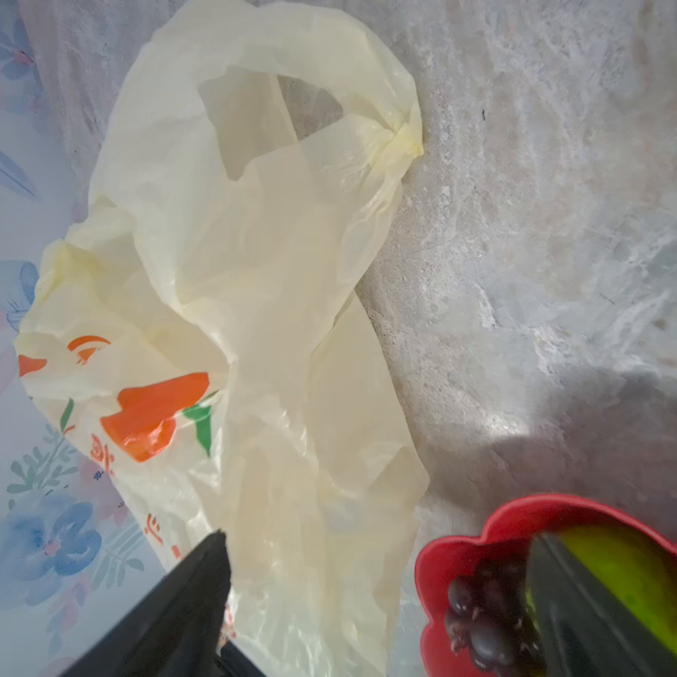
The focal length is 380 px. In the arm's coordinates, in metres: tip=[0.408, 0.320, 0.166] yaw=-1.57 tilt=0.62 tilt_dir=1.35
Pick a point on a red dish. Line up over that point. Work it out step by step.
Red dish: pixel (539, 513)
Spot straight below the gripper: (528, 357)
Error right in the image ~ 0.023 m
Error up in the image ~ -0.061 m
Image right, in the arm's axes = (cos(yaw), sin(yaw)) = (cos(-1.57), sin(-1.57)) = (0.001, -1.000)
Image up, in the arm's axes = (-sin(yaw), cos(yaw)) = (1.000, 0.001)
Move = error right * image right + error up * image up = 0.023 * (0.001, -1.000) + (-0.061) * (1.000, 0.001) = (-0.061, -0.023) m
New position = tip + move = (0.408, 0.320) + (-0.061, -0.023) = (0.347, 0.297) m
Length of the move = sqrt((-0.061)**2 + (-0.023)**2) = 0.065 m
Lined up to begin with (within 0.02 m)? 0.065 >= 0.02, so no
